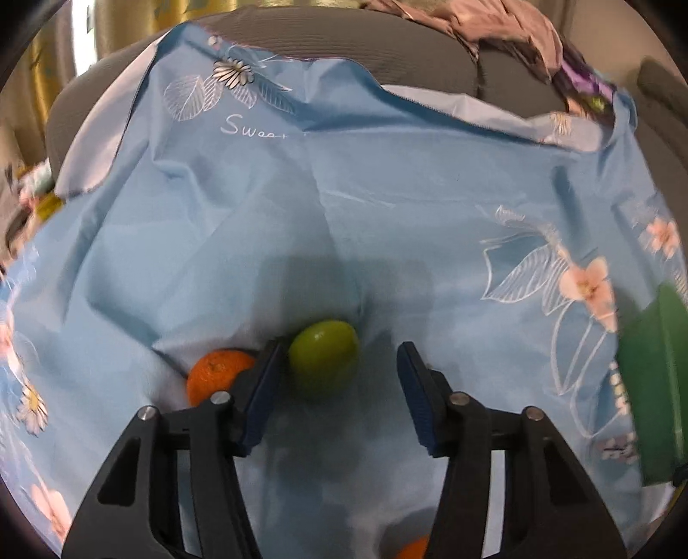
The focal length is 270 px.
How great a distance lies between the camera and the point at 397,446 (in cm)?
11.7

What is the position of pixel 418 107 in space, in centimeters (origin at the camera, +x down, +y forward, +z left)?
(-25.2, 31.2, -10.7)

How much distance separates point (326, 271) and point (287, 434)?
0.090 m

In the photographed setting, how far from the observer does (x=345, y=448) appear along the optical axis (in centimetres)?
11.6

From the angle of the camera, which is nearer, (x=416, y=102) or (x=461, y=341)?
(x=461, y=341)

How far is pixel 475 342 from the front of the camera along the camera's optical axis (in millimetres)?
151

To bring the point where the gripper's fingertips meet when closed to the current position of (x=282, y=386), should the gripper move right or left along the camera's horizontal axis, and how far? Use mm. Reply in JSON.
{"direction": "left", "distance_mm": 34}

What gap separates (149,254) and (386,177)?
0.224m

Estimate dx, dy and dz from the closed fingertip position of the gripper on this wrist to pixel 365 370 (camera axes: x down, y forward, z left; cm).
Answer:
(1.4, 0.9, -1.2)

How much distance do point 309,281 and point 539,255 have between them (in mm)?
170

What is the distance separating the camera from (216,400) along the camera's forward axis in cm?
7.3

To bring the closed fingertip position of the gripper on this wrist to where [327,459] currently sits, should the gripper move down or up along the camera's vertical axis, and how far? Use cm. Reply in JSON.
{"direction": "down", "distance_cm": 5.6}

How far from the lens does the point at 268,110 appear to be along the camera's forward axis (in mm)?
278

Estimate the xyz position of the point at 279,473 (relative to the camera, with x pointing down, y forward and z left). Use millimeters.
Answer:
(97, 104, 33)

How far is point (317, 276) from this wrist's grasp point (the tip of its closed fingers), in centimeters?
4.1

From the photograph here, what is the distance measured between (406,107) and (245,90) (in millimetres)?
222

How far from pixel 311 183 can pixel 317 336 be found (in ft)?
0.493

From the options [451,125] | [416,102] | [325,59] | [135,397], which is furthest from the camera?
[451,125]

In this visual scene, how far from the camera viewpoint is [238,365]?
0.110 metres

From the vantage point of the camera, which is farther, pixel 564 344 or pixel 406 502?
pixel 564 344

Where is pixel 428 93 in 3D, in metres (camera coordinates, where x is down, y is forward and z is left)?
(-0.277, 0.302, -0.124)

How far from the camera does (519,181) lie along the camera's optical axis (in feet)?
0.905

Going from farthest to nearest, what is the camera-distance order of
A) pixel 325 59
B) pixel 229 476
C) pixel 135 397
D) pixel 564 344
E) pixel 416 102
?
1. pixel 416 102
2. pixel 325 59
3. pixel 564 344
4. pixel 135 397
5. pixel 229 476

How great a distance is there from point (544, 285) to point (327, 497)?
200mm

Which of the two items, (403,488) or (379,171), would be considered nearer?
(403,488)

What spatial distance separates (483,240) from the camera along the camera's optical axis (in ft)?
0.629

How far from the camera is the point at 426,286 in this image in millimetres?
142
